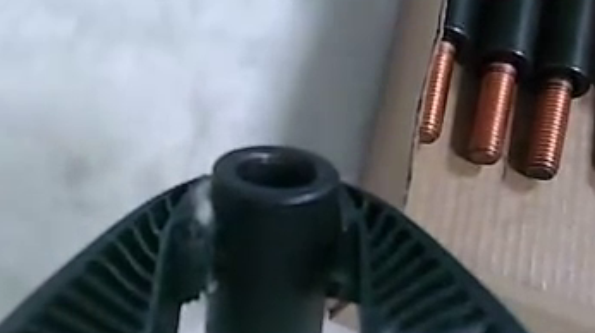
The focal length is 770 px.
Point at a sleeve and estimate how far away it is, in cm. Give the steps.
Pixel: (267, 308)
Edges: (210, 273), (330, 277)
Size in pixels = √((330 − 210)² + (277 − 273)²) = 120 px
Real size ≈ 2.0 cm
Distance = focal length × real size ÷ size in pixels = 770 × 2.0 ÷ 120 = 12.8 cm
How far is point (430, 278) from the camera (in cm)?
10.5
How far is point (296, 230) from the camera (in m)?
0.12
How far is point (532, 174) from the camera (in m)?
0.23
